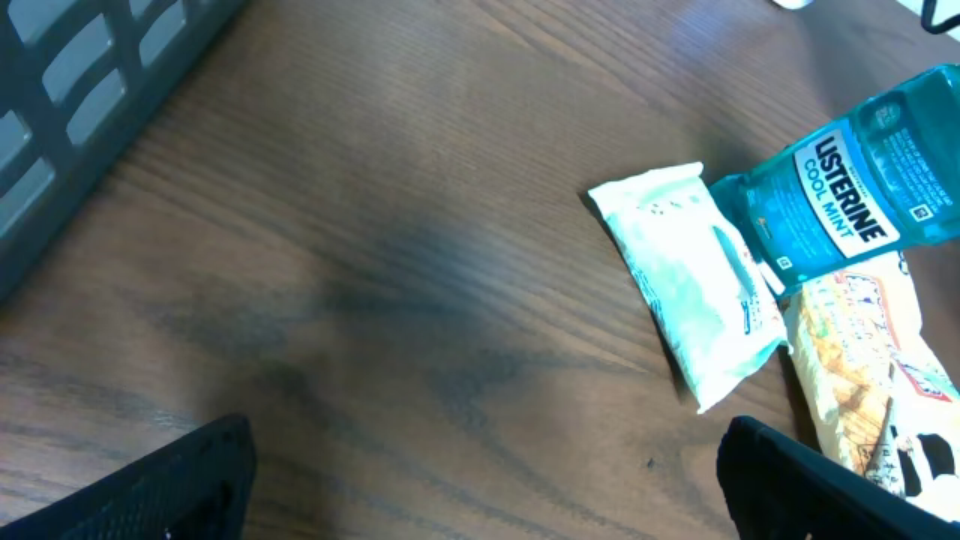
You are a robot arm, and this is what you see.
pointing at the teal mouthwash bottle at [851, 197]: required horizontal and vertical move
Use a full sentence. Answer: The lateral and vertical move bringing the gripper in line with the teal mouthwash bottle at [851, 197] is 17.1 centimetres to the right and 0.5 centimetres up.
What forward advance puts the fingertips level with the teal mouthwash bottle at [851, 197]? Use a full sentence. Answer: The teal mouthwash bottle at [851, 197] lies ahead of the gripper tips, along the gripper axis, by 14.5 centimetres.
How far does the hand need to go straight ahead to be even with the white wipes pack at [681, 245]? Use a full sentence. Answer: Measured along the approach axis, the fingertips are short of the white wipes pack at [681, 245] by 15.3 centimetres.
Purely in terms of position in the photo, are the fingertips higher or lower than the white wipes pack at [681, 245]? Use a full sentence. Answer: The fingertips are lower in the photo.
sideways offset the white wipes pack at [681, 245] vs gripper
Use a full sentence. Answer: Lining my fingers up with the white wipes pack at [681, 245] takes a sideways move of 10.0 centimetres to the right.
